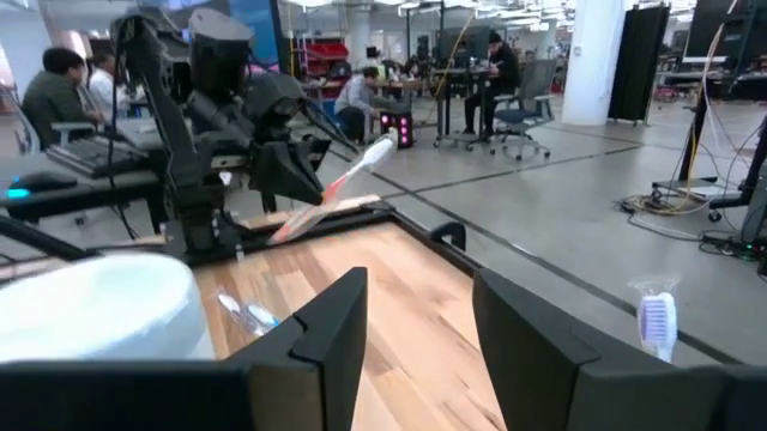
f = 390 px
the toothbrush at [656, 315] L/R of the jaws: right
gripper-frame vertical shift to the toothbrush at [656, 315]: 7 centimeters down
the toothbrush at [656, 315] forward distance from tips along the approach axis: 9 centimeters
